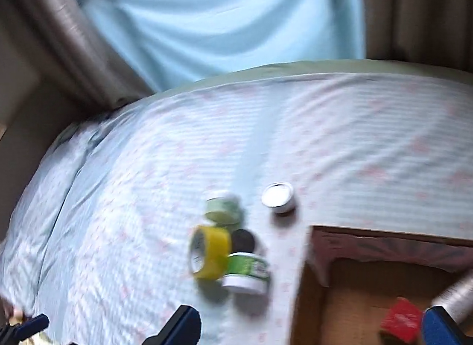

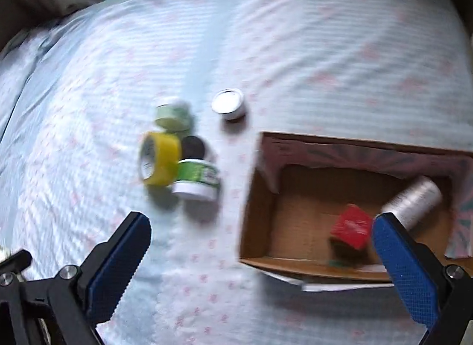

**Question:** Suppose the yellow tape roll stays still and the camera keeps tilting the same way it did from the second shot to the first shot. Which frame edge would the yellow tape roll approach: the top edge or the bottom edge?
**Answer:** The bottom edge

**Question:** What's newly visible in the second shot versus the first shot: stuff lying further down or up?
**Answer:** Down

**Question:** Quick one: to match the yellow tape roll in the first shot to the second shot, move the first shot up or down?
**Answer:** Up

